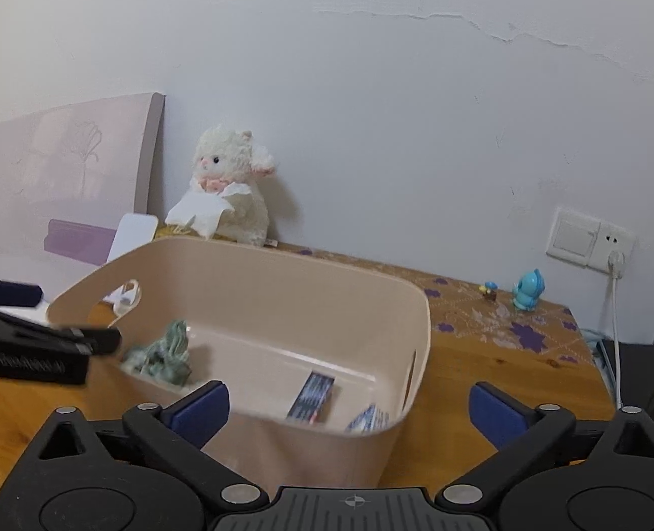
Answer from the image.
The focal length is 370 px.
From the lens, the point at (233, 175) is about 61 cm away.
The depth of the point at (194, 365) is 39 cm.
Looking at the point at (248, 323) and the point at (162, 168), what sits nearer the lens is the point at (248, 323).
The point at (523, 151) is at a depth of 55 cm.
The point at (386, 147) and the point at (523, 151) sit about 23 cm from each other.
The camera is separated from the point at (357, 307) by 38 cm.
